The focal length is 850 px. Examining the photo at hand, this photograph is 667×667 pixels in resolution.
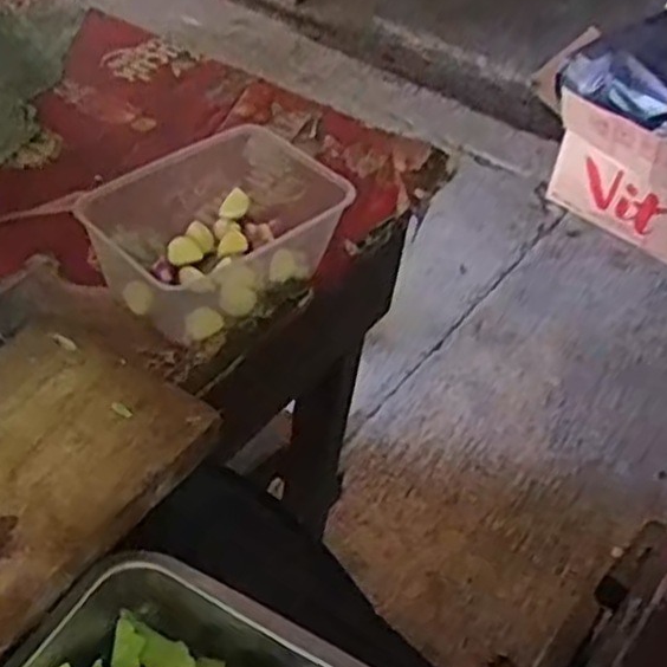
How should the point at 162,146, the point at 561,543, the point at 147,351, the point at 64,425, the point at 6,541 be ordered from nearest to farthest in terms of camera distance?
the point at 6,541, the point at 64,425, the point at 147,351, the point at 162,146, the point at 561,543

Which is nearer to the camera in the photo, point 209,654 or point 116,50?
point 209,654

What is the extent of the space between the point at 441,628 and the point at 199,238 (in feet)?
2.446

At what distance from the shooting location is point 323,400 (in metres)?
1.008

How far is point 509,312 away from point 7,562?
134.6 centimetres

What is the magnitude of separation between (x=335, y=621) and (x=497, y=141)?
1.763 m

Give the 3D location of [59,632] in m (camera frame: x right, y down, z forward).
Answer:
(-0.147, 0.160, 0.426)

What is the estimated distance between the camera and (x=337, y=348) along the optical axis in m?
0.900

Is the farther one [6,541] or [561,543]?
[561,543]

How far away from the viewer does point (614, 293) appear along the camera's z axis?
167.1 cm

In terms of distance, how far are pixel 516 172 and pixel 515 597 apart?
1.044 meters

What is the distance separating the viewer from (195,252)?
2.146ft

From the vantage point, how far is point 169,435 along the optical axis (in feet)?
1.625

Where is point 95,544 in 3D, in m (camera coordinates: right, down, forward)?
(-0.131, 0.116, 0.448)

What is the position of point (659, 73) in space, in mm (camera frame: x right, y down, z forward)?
(528, -412, 1611)

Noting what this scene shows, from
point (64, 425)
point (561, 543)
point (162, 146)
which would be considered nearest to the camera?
point (64, 425)

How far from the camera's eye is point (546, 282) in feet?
5.589

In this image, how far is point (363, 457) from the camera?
136.5 cm

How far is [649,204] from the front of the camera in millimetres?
1734

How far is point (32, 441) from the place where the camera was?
0.482m

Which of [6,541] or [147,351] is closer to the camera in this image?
[6,541]

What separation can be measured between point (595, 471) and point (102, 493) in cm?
108.7

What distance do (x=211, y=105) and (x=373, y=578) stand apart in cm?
71.8
